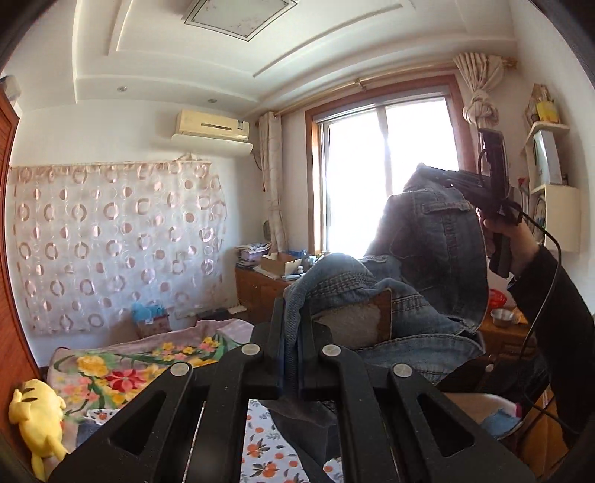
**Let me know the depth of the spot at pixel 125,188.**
1545 mm

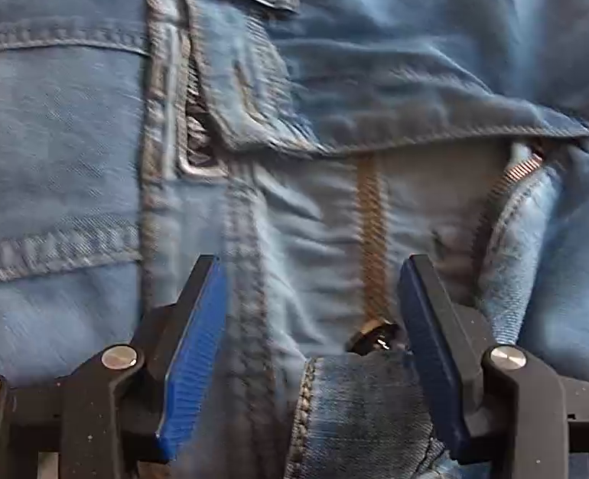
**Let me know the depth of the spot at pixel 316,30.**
195 mm

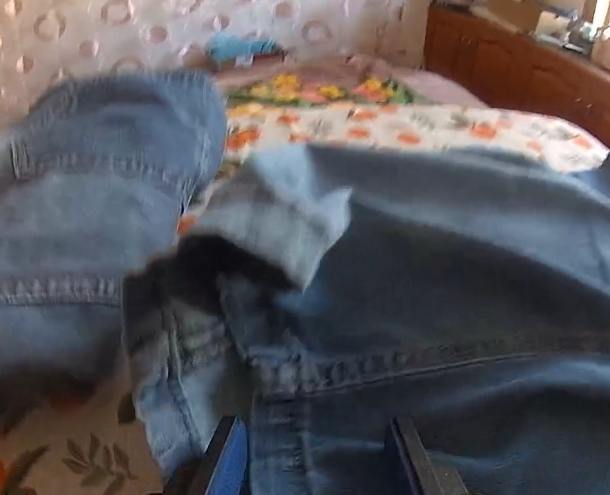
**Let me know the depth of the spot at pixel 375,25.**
1879 mm

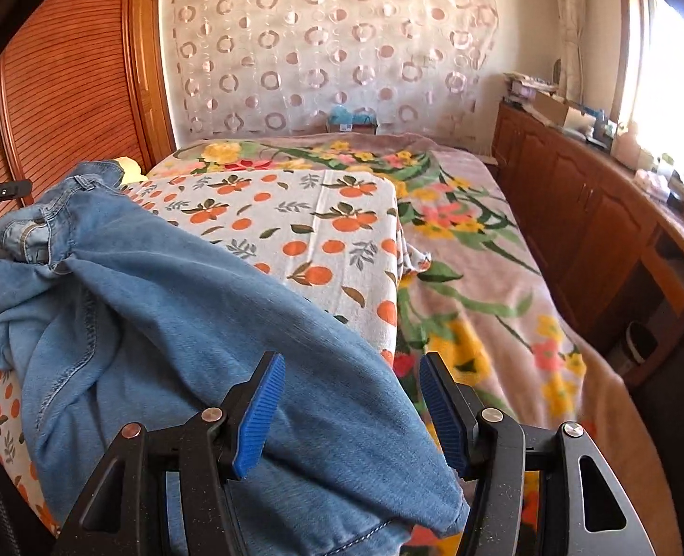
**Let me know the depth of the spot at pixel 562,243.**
1095 mm

